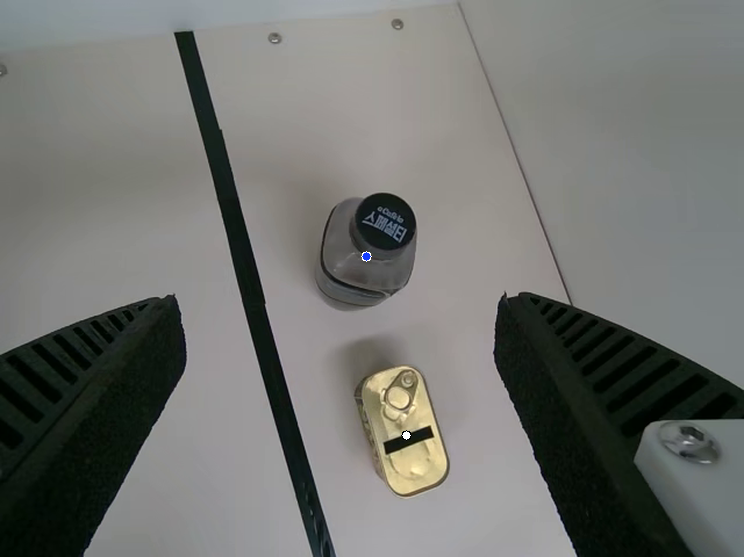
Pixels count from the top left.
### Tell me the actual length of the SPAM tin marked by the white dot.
Approx. 3.9 in

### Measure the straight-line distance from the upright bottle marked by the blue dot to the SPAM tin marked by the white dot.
Approx. 6.5 in

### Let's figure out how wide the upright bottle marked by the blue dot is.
Approx. 2.6 in

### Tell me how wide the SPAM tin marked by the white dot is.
Approx. 2.3 in

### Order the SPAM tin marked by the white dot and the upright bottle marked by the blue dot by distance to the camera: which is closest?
The upright bottle

